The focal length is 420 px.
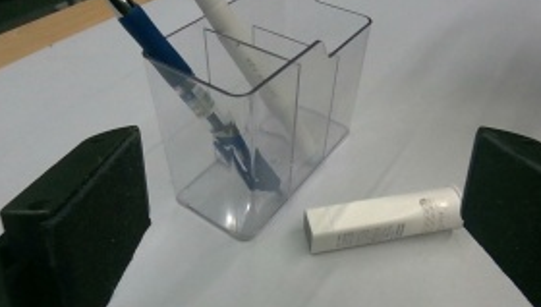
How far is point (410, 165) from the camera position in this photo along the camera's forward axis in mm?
289

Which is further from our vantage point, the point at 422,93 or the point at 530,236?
the point at 422,93

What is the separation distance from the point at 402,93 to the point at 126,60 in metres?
0.244

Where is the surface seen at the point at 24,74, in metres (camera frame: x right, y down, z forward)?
(-0.211, -0.068, 0.364)

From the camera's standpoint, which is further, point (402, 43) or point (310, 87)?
point (402, 43)

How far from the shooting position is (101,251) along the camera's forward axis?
0.081 meters

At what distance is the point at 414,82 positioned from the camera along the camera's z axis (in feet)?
1.188

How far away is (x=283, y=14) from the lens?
0.277 metres

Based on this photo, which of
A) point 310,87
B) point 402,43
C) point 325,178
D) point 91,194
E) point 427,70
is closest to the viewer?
point 91,194

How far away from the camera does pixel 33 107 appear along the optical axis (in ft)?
1.093

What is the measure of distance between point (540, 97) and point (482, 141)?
0.308 metres

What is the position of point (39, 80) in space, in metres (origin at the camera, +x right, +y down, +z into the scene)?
(-0.195, -0.062, 0.358)

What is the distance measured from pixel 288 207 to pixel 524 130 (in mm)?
196

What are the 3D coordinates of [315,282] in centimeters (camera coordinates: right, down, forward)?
(2.5, 7.0, 22.3)

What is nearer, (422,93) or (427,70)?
(422,93)

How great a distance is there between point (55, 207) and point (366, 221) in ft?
0.606

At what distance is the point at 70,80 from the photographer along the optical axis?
0.359 metres

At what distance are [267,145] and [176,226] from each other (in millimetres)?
84

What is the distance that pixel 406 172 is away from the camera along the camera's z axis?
0.930 feet

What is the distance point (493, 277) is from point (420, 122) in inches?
5.26

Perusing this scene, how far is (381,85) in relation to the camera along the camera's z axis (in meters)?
0.358

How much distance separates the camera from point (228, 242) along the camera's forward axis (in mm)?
242

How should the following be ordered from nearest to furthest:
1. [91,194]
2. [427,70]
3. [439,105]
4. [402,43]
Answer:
[91,194] → [439,105] → [427,70] → [402,43]
